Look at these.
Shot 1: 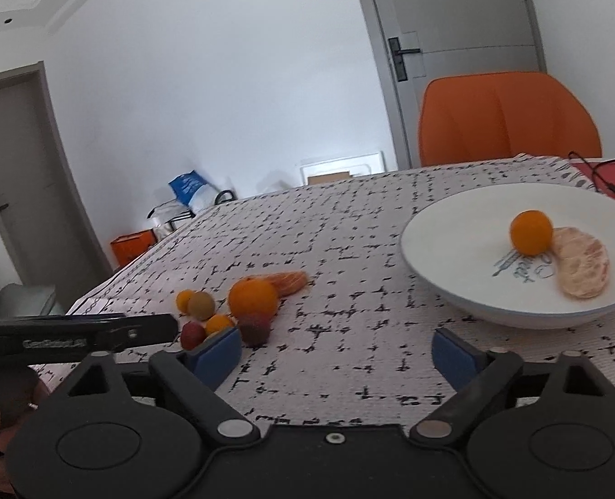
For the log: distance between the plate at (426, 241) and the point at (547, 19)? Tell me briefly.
I get 160.8 centimetres.

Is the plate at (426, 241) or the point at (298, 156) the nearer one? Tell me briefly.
The plate at (426, 241) is closest.

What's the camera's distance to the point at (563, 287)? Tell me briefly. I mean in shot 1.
It's 17.8 centimetres away.

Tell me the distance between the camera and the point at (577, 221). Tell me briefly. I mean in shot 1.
The depth is 22.5 centimetres.

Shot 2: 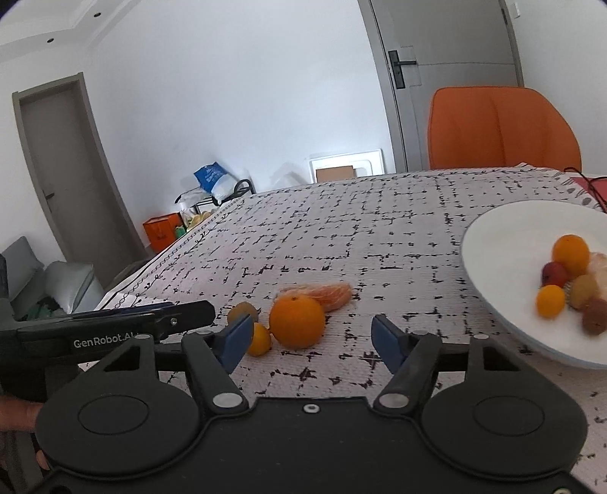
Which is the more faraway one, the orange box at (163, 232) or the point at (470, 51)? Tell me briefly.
Looks like the orange box at (163, 232).

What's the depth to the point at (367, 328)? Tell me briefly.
Depth: 20.0 centimetres.

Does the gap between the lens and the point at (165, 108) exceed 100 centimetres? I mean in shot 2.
Yes

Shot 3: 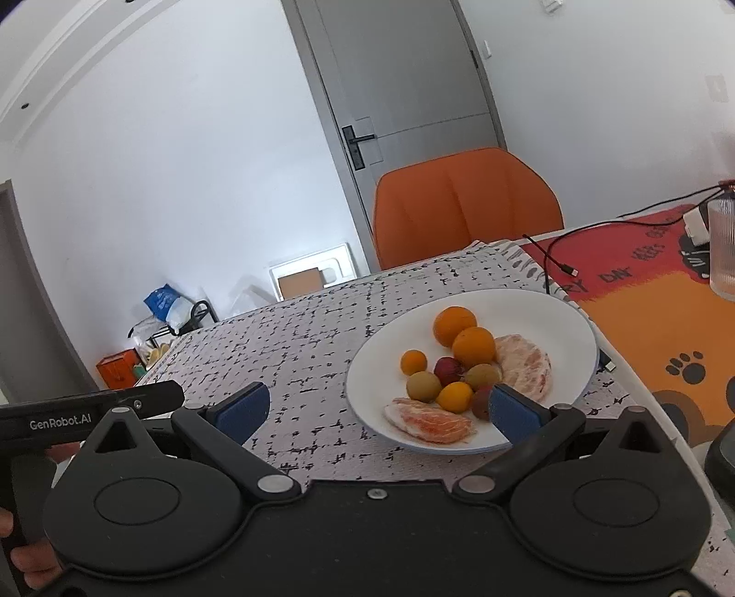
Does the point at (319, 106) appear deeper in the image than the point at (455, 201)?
Yes

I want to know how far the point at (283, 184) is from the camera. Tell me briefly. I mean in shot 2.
It's roughly 168.4 centimetres from the lens.

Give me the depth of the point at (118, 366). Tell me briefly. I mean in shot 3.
It's about 192.9 centimetres away.

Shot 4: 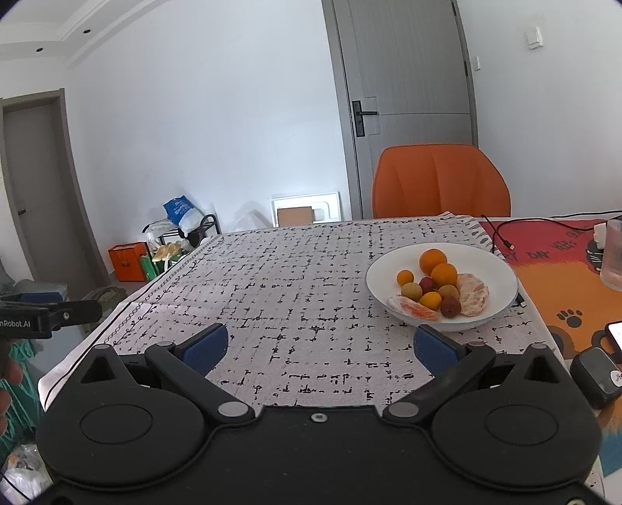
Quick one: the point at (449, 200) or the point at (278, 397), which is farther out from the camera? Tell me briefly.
It would be the point at (449, 200).

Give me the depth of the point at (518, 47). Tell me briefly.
Somewhere near 77.2 centimetres.

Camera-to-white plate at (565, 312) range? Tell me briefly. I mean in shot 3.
Roughly 26.3 centimetres from the viewpoint.

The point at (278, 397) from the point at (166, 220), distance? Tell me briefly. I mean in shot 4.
Roughly 215.8 centimetres in a straight line.

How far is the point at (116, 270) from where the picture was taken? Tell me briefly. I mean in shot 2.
About 220.6 centimetres.

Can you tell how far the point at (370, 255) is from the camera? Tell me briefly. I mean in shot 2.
Roughly 28.0 centimetres from the viewpoint.

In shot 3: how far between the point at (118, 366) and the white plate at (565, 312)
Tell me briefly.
It's about 266.7 centimetres.

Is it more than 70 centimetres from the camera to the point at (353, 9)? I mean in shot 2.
Yes

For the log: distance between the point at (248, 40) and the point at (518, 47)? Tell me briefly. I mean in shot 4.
approx 159.4 centimetres

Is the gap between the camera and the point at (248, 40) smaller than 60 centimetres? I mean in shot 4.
No

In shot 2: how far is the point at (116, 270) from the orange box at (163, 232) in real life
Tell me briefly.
Somewhere around 63.9 centimetres.

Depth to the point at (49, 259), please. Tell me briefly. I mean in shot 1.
Close to 203.6 centimetres.

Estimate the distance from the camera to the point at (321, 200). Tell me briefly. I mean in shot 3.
That's 169.8 centimetres.

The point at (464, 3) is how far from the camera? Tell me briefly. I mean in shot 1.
The camera is 118.7 centimetres from the point at (464, 3).

